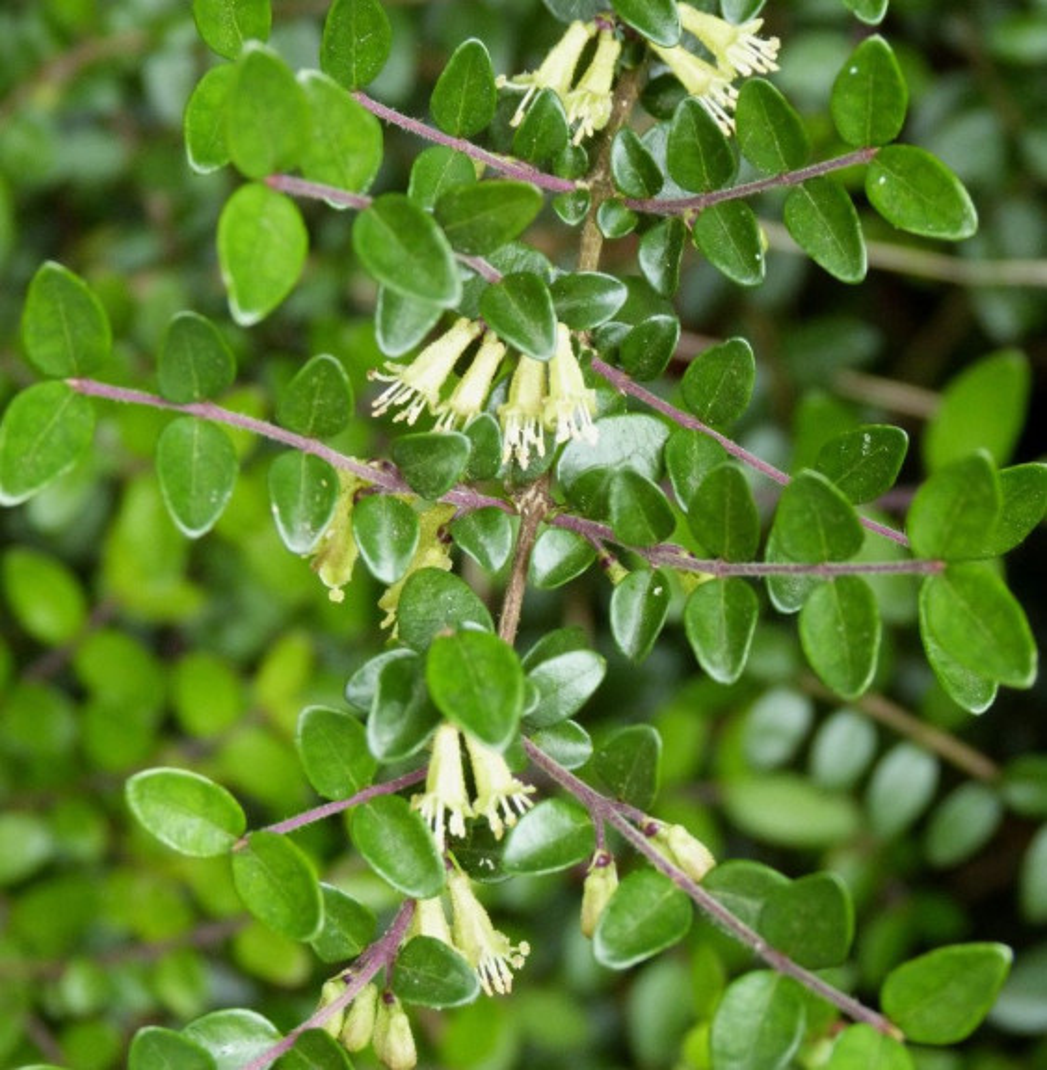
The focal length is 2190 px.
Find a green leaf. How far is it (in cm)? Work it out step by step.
Pixel: (259, 250)
Opposite edges: (251, 324), (265, 187)
Size in pixels = √((265 - 251)² + (324 - 187)²) = 138 px
Physical size ≈ 1.1 cm
Distance from the camera = focal length · physical size / size in pixels = 2190 · 1.1 / 138 = 17.5 cm
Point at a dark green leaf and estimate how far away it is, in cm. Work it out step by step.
Pixel: (945, 990)
Opposite edges: (891, 1020), (1010, 957)
Size in pixels = √((1010 - 891)² + (1020 - 957)²) = 135 px
Physical size ≈ 1.2 cm
Distance from the camera = focal length · physical size / size in pixels = 2190 · 1.2 / 135 = 19.5 cm
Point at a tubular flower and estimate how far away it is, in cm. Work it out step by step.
Pixel: (445, 788)
Opposite edges: (441, 853), (447, 724)
Size in pixels = √((447 - 441)² + (853 - 724)²) = 129 px
Physical size ≈ 1.2 cm
Distance from the camera = focal length · physical size / size in pixels = 2190 · 1.2 / 129 = 20.4 cm
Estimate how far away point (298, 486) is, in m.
0.198
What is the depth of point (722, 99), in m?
0.218
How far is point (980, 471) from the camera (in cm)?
18.2
